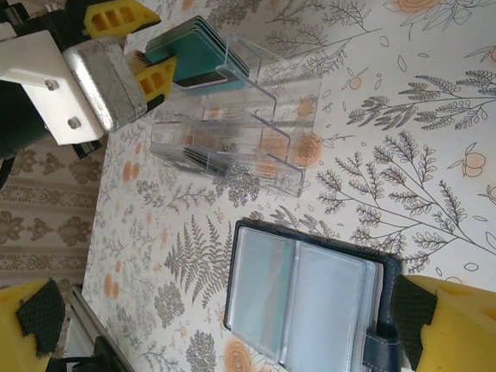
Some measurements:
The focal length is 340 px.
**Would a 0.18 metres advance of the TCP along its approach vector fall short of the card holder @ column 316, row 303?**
No.

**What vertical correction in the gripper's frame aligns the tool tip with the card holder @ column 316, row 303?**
Down 0.118 metres.

